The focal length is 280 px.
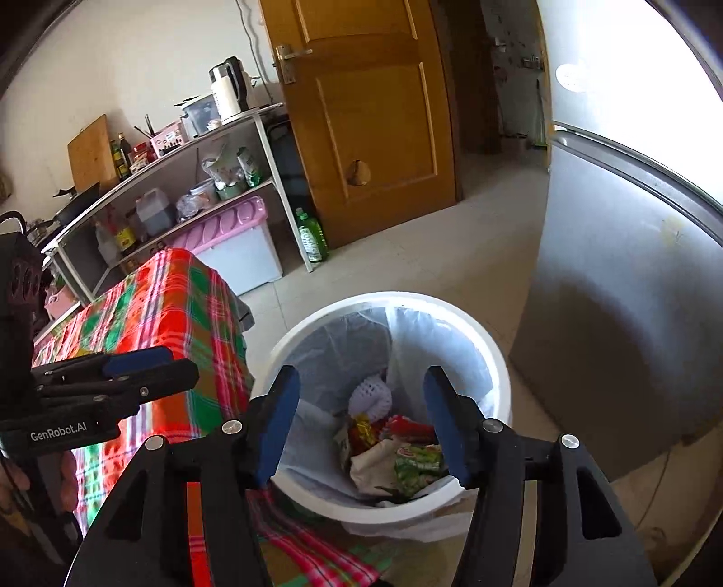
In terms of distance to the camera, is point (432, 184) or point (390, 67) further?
point (432, 184)

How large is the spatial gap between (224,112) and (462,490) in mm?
1096

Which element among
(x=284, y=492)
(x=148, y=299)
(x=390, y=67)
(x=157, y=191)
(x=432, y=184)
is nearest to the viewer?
(x=284, y=492)

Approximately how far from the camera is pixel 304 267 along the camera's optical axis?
1275mm

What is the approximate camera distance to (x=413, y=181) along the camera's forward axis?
4.199 feet

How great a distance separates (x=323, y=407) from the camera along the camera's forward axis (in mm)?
353

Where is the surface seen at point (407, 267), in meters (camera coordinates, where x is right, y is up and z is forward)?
(0.198, 0.151, 1.142)

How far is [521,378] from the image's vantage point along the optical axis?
66.7 cm

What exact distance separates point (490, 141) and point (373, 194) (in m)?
1.898

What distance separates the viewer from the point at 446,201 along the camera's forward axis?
142.2 centimetres

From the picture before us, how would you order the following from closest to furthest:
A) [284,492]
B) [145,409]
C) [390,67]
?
[284,492]
[145,409]
[390,67]

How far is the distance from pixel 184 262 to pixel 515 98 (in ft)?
10.931

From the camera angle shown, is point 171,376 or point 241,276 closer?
point 171,376

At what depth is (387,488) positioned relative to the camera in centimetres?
26.7

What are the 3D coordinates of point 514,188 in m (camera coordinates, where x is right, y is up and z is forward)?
(1.065, 0.786, 1.578)

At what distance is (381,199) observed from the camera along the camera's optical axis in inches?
50.07

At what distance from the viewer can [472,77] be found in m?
1.742

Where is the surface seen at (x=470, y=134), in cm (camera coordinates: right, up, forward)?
(103.8, 158.0, 210.6)

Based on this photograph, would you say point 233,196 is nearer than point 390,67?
No

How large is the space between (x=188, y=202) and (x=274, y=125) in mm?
556

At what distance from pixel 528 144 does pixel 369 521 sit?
11.204 ft

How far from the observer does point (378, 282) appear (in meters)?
1.099

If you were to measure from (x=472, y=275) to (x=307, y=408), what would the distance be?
90.5 cm
